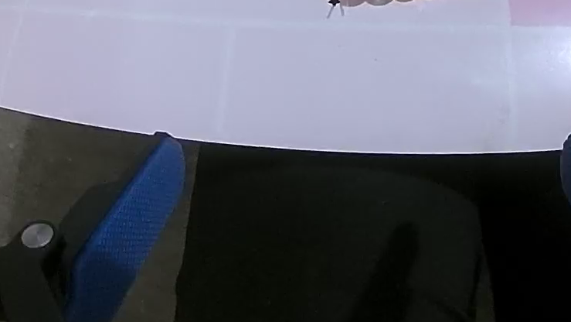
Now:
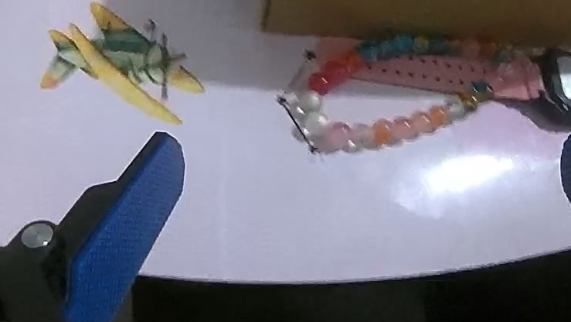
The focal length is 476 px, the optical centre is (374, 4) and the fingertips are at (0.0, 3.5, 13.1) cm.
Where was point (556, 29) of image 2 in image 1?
out of view
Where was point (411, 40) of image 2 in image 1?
out of view
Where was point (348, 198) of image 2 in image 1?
[369, 58]
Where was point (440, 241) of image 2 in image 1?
[478, 114]
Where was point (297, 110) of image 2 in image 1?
out of view
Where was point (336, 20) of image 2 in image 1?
out of view
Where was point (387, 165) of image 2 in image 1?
[420, 20]
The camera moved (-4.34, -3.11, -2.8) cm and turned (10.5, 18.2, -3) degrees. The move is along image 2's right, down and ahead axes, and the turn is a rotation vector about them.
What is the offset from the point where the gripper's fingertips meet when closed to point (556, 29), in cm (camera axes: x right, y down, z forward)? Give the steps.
Match in image 1: out of view, so can't triangulate
Estimated depth ~ 24.3 cm
Right of the camera ~ 9.8 cm
Down from the camera ~ 1.3 cm
Offset = (right, down, depth) - fingertips = (9.8, 1.3, 24.3) - (0.0, 3.5, 13.1) = (9.8, -2.2, 11.2) cm
Between the fingers? no
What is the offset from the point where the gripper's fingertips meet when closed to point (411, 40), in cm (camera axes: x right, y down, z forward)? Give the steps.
Match in image 1: out of view, so can't triangulate
Estimated depth ~ 22.2 cm
Right of the camera = (x - centre x) * depth / focal length = (411 - 374) * 22.2 / 476 = 1.7 cm
Down from the camera = (y - centre y) * depth / focal length = (40 - 4) * 22.2 / 476 = 1.7 cm
Offset = (right, down, depth) - fingertips = (1.7, 1.7, 22.2) - (0.0, 3.5, 13.1) = (1.7, -1.8, 9.1) cm
Between the fingers? no
